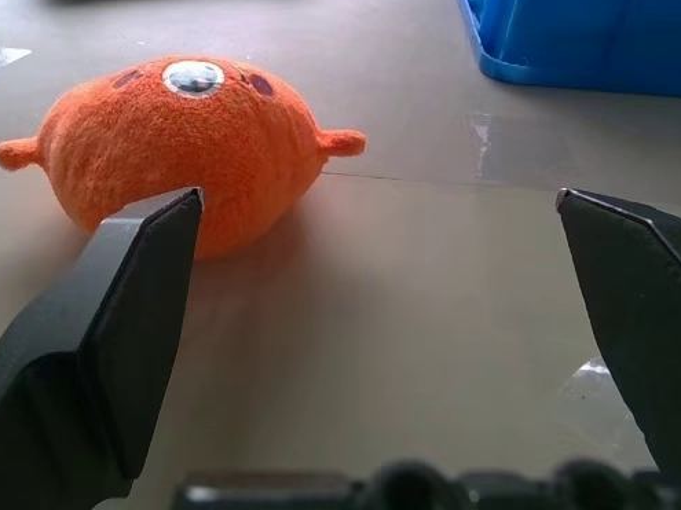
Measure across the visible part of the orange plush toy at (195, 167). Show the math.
Actual size: about 6.7 cm
Edge pixels: (117, 73), (255, 238)
Apparent size = sqrt((255 - 117)^2 + (238 - 73)^2) = 215 px
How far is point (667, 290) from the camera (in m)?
0.072
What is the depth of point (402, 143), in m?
0.240
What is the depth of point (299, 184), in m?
0.178
